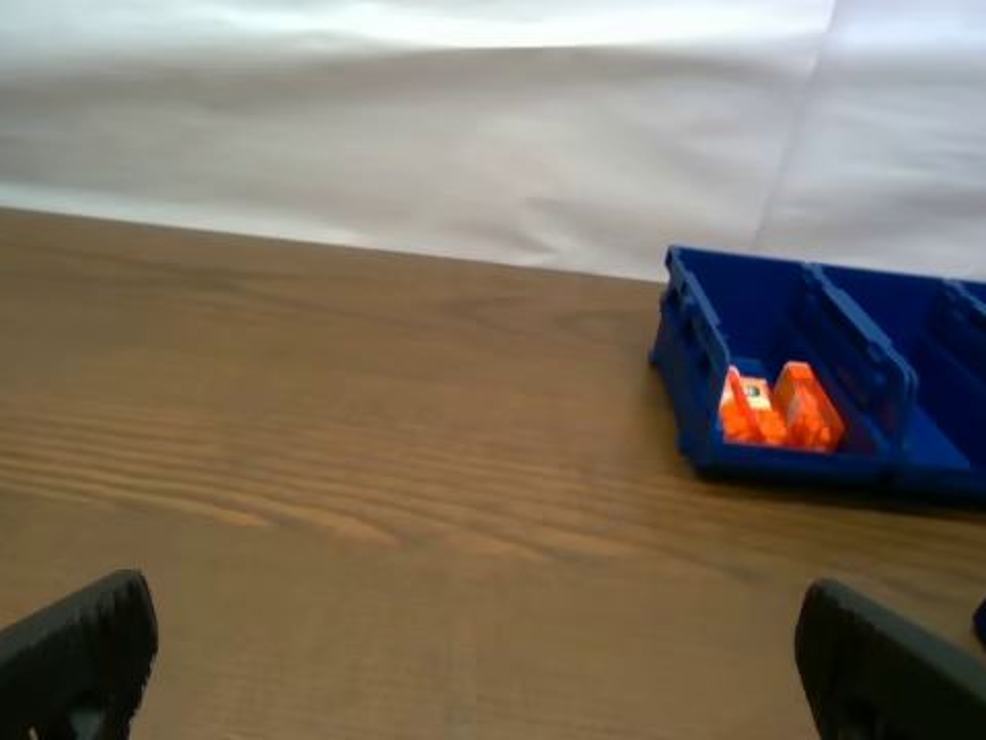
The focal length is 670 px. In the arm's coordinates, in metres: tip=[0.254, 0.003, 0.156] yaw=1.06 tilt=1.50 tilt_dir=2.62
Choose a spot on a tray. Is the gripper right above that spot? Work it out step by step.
Tray: at (888, 371)
Going straight down, the gripper lands: below the picture
Error right in the picture ~ 0.218 m
Error up in the picture ~ 0.249 m
Picture right, in the arm's axes = (cos(yaw), sin(yaw)) = (cos(1.06), sin(1.06)) = (0.489, 0.872)
Picture up, in the arm's axes = (-sin(yaw), cos(yaw)) = (-0.872, 0.489)
Move = error right * picture right + error up * picture up = 0.218 * (0.489, 0.872) + 0.249 * (-0.872, 0.489) = (-0.111, 0.312) m
New position = tip + move = (0.254, 0.003) + (-0.111, 0.312) = (0.143, 0.315) m
Length of the move = sqrt((-0.111)**2 + 0.312**2) = 0.331 m
Lined up (within 0.02 m)? 0.331 >= 0.02, so no
